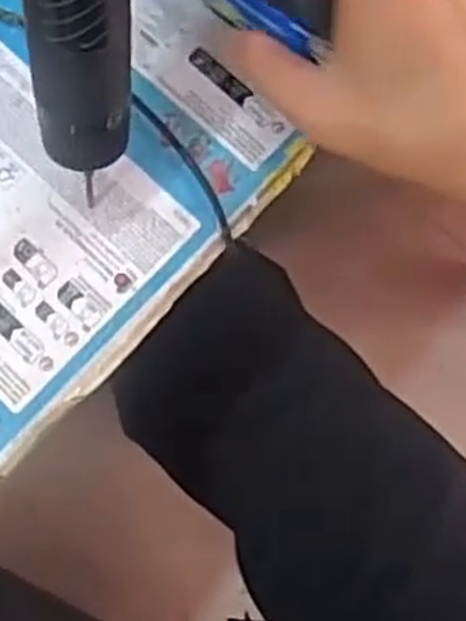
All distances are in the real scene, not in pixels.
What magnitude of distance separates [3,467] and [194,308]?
0.856ft

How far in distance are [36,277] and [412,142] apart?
16.3 centimetres

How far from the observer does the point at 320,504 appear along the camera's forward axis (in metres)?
0.492

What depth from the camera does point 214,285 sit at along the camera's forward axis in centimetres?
56.8

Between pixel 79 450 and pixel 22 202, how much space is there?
40.0 centimetres

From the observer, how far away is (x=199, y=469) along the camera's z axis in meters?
0.591

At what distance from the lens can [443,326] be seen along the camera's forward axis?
1158 mm

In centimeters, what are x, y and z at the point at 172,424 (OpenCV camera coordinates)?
(-4.3, 7.8, 60.9)

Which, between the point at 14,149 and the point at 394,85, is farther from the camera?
the point at 14,149

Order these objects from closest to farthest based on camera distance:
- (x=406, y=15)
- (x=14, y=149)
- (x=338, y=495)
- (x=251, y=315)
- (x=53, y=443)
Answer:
(x=406, y=15)
(x=14, y=149)
(x=338, y=495)
(x=251, y=315)
(x=53, y=443)

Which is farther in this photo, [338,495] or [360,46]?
[338,495]

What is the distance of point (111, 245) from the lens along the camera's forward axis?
0.360m

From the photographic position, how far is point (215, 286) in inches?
22.33

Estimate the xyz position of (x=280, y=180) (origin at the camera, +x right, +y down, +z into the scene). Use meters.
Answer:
(0.020, -0.057, 0.373)

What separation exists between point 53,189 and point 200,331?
235 mm

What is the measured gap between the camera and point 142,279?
0.358m

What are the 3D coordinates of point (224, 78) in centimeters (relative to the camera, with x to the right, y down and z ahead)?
(-0.4, -10.4, 37.4)

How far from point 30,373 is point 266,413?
21.3 cm

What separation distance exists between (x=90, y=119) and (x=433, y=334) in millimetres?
927

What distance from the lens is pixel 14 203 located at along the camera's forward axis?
1.183 ft

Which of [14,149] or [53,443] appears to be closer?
[14,149]

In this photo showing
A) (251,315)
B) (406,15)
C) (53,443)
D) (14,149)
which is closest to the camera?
(406,15)

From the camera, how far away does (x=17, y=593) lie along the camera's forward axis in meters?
0.676
